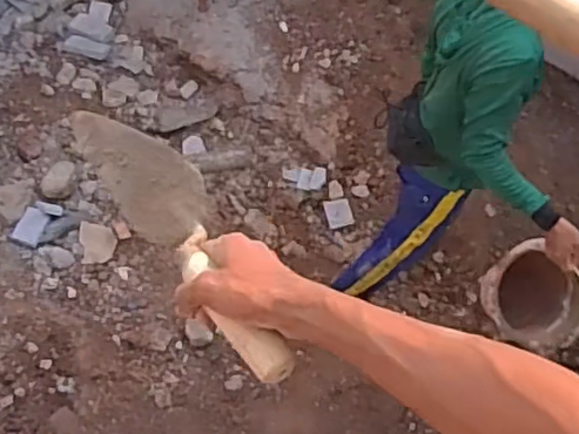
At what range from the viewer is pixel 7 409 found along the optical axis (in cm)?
219.2

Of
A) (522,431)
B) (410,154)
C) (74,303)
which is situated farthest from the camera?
(74,303)

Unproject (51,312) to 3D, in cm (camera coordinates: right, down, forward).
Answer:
(-81.7, 32.8, 241.0)

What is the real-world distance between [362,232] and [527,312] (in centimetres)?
76.1

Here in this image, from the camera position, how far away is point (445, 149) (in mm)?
1778

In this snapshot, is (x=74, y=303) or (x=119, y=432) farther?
(x=74, y=303)

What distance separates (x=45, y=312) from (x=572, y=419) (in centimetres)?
225.9

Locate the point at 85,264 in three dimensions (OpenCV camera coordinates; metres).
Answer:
(-0.750, 0.175, 2.585)

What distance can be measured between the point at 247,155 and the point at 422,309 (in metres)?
0.949

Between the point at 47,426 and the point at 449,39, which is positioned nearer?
the point at 449,39

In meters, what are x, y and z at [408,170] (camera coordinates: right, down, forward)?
(0.327, -0.128, 1.979)

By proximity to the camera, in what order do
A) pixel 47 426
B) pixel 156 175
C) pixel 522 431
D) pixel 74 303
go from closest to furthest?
pixel 522 431, pixel 156 175, pixel 47 426, pixel 74 303

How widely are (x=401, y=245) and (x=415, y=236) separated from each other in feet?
0.202

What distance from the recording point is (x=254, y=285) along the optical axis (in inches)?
21.04

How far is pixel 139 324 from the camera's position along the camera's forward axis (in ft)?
8.015

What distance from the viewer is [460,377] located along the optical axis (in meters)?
0.423

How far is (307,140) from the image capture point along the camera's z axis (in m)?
2.923

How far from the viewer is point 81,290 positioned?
2525 millimetres

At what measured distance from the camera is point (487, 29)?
1.593 m

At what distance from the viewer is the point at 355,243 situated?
9.077 ft

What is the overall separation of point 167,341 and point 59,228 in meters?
0.641

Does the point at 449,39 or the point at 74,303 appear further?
the point at 74,303

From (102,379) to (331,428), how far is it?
776mm
